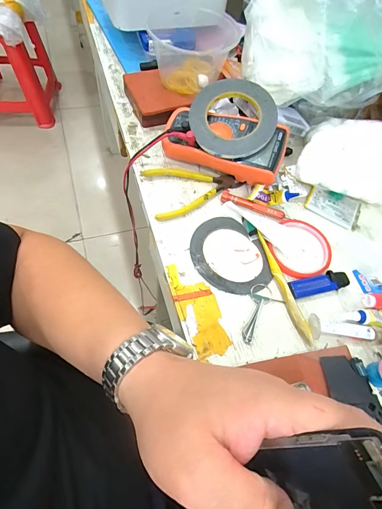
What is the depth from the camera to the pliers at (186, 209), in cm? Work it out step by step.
Edge pixels: (141, 171), (243, 184)
Physical size across the view ≈ 15.5 cm
Apparent size = √((243 - 141)² + (184 - 171)²) = 103 px
Focal length ≈ 300 px
Depth = focal length · physical size / apparent size = 300 · 15.5 / 103 = 45.1 cm
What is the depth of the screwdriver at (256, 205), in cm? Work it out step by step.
Edge pixels: (221, 195), (285, 217)
Physical size across the view ≈ 9.9 cm
Apparent size = √((285 - 221)² + (217 - 195)²) = 68 px
Depth = focal length · physical size / apparent size = 300 · 9.9 / 68 = 43.7 cm
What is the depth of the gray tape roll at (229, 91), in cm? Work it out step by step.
Edge pixels: (188, 119), (277, 119)
Physical size across the view ≈ 12.9 cm
Apparent size = 277 - 188 = 89 px
Depth = focal length · physical size / apparent size = 300 · 12.9 / 89 = 43.5 cm
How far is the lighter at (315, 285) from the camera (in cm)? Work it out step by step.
Edge pixels: (291, 292), (347, 276)
Physical size across the view ≈ 7.7 cm
Apparent size = √((347 - 291)² + (292 - 276)²) = 58 px
Depth = focal length · physical size / apparent size = 300 · 7.7 / 58 = 39.8 cm
